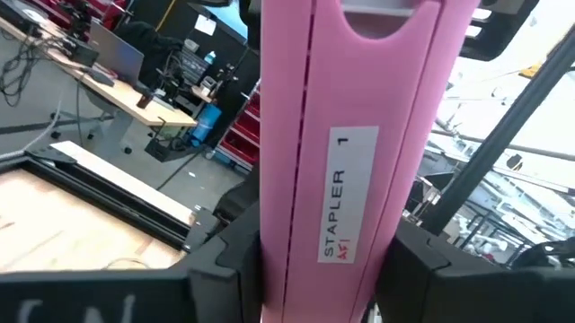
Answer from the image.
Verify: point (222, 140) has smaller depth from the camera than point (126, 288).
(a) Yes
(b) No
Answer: (b) No
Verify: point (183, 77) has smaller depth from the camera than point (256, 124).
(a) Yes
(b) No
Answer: (a) Yes
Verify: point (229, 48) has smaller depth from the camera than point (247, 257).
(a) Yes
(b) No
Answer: (b) No
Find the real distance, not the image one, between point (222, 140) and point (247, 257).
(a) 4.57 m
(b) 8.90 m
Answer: (a) 4.57 m
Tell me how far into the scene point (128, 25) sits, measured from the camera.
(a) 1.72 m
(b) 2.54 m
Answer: (b) 2.54 m
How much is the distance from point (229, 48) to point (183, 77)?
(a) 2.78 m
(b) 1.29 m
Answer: (a) 2.78 m
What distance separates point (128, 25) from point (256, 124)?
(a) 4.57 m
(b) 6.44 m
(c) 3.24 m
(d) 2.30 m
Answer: (d) 2.30 m
